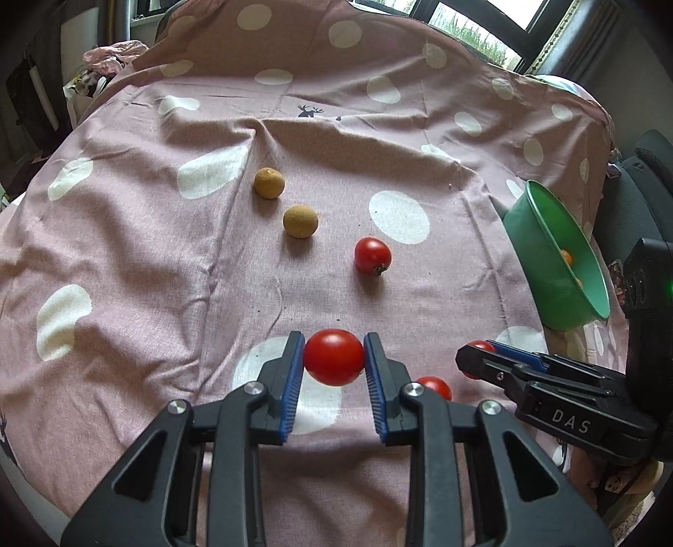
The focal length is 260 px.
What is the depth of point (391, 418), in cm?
7.1
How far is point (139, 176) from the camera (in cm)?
17.5
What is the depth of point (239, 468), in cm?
4.6
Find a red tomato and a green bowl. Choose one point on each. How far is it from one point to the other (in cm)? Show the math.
Red tomato: pixel (333, 357), depth ≈ 10.9 cm
Green bowl: pixel (543, 256), depth ≈ 19.1 cm
Offset in the image plane ≈ 20.8 cm
Depth offset = 19.1 - 10.9 = 8.2 cm
Straight-line distance = √(offset in the image plane² + depth offset²) = √(20.8² + 8.2²) = 22.4 cm
